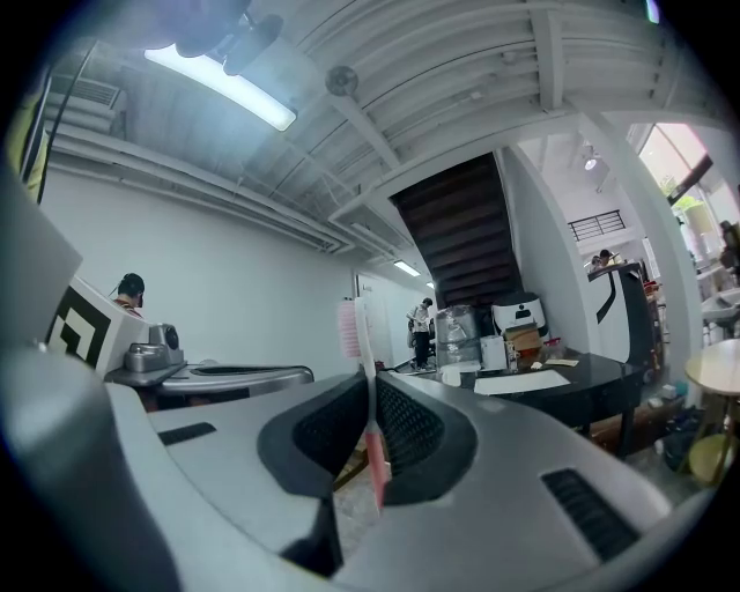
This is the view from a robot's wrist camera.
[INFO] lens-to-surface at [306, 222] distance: 2.12 m
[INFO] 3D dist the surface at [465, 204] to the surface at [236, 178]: 2.77 m
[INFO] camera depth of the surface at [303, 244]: 2.55 m
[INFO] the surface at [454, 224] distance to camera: 2.09 m
